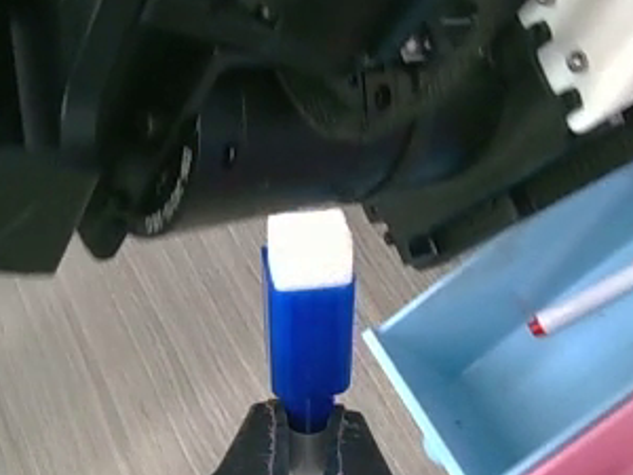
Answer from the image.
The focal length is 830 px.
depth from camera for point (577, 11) 21.0 cm
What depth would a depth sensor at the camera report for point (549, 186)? 24.9 cm
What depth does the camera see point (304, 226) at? 12.2 cm
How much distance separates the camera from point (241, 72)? 17.1 cm
